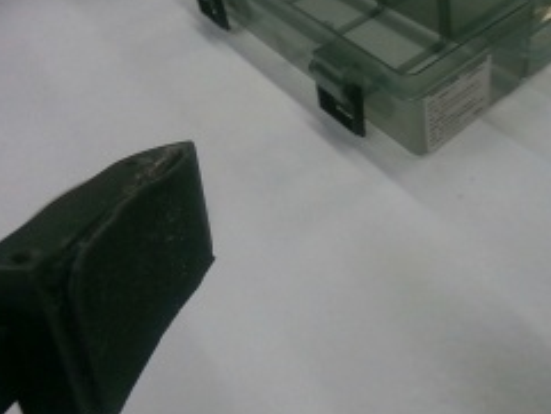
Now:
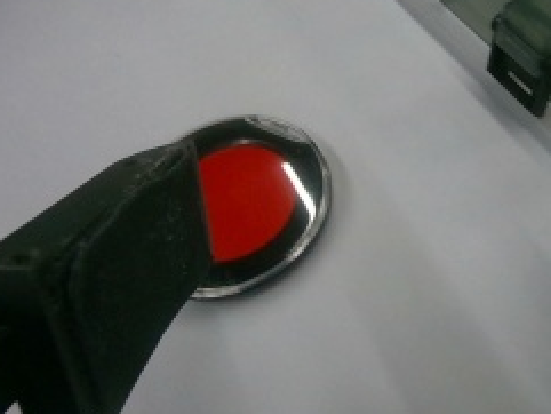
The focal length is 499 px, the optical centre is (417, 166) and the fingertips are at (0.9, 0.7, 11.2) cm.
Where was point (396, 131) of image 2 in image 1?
[247, 167]
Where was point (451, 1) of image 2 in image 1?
[296, 59]
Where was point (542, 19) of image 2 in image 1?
[339, 58]
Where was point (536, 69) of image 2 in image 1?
[342, 97]
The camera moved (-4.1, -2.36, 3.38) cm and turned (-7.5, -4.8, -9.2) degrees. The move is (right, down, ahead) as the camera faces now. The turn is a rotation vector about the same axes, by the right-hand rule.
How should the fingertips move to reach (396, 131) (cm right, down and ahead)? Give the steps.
In image 1: (247, 167)
Lens distortion: small
Without the rotation = (247, 167) rotated by (7.5, 4.8, 9.2) degrees = (298, 79)
Parallax in x = 298 - 396 = -98 px
Pixels from centre = 298 - 417 = -119 px
Depth = (focal length * move right - pixels from centre * move ahead) / parallax = (499 * (-4.1) - (-119) * 3.38) / (-98) = (-2045.9 - (-402.22)) / (-98) = -1643.68 / (-98) = 16.8 cm
Right of the camera = (x - centre x) * depth / focal length = (396 - 417) * 16.8 / 499 = -0.7 cm
Down from the camera = (y - centre y) * depth / focal length = (131 - 166) * 16.8 / 499 = -1.2 cm
From the fingertips = (right, down, depth) - fingertips = (-0.7, -1.2, 16.8) - (0.9, 0.7, 11.2) = (-1.6, -1.9, 5.6) cm
Is that point where the fingertips would close? no
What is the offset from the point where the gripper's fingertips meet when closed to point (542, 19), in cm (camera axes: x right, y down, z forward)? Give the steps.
In image 1: (339, 58)
Lens distortion: small
Without the rotation = (339, 58) rotated by (7.5, 4.8, 9.2) degrees = (403, -20)
Parallax in x = 403 - 542 = -139 px
Pixels from centre = 403 - 417 = -14 px
Depth = (focal length * move right - pixels from centre * move ahead) / parallax = (499 * (-4.1) - (-14) * 3.38) / (-139) = (-2045.9 - (-47.32)) / (-139) = -1998.58 / (-139) = 14.4 cm
Right of the camera = (x - centre x) * depth / focal length = (542 - 417) * 14.4 / 499 = 3.6 cm
Down from the camera = (y - centre y) * depth / focal length = (19 - 166) * 14.4 / 499 = -4.2 cm
From the fingertips = (right, down, depth) - fingertips = (3.6, -4.2, 14.4) - (0.9, 0.7, 11.2) = (2.7, -4.9, 3.2) cm
Is that point where the fingertips would close? no
